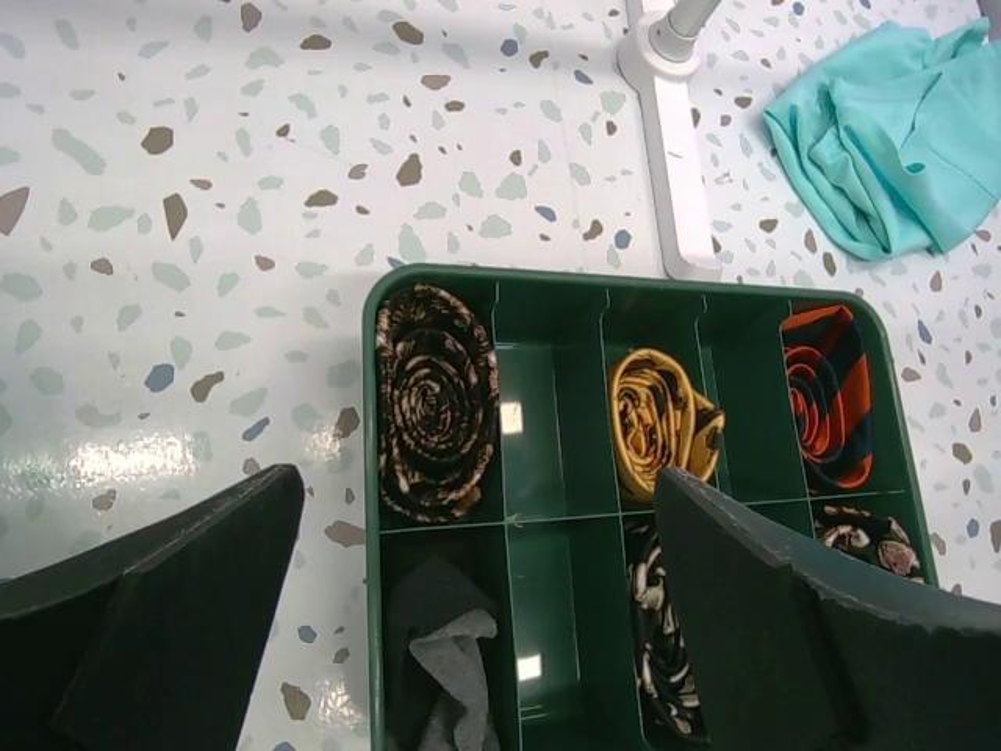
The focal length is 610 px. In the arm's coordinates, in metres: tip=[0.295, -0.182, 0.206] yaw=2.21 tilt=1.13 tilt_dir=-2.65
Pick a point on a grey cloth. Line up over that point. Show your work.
Grey cloth: pixel (460, 726)
Spot straight below the gripper: (400, 509)
Offset right in the picture: about 0.029 m
Offset up in the picture: about -0.089 m
Picture right, in the arm's axes = (cos(yaw), sin(yaw)) = (cos(2.21), sin(2.21)) = (-0.597, 0.803)
Picture up, in the arm's axes = (-sin(yaw), cos(yaw)) = (-0.803, -0.597)
Move = offset right * picture right + offset up * picture up = 0.029 * (-0.597, 0.803) + (-0.089) * (-0.803, -0.597) = (0.054, 0.076) m
Target = tip + move = (0.295, -0.182) + (0.054, 0.076) = (0.349, -0.106) m
Distance to move = sqrt(0.054^2 + 0.076^2) = 0.093 m
Lined up before the move (within 0.02 m)? 0.093 >= 0.02, so no
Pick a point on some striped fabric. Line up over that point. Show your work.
Striped fabric: pixel (821, 340)
Spot straight below the gripper: (400, 509)
Offset right in the picture: about 0.258 m
Offset up in the picture: about 0.109 m
Picture right, in the arm's axes = (cos(yaw), sin(yaw)) = (cos(2.21), sin(2.21)) = (-0.597, 0.803)
Picture up, in the arm's axes = (-sin(yaw), cos(yaw)) = (-0.803, -0.597)
Move = offset right * picture right + offset up * picture up = 0.258 * (-0.597, 0.803) + 0.109 * (-0.803, -0.597) = (-0.242, 0.142) m
Target = tip + move = (0.295, -0.182) + (-0.242, 0.142) = (0.053, -0.040) m
Distance to move = sqrt((-0.242)^2 + 0.142^2) = 0.281 m
Lined up before the move (within 0.02 m)? 0.281 >= 0.02, so no
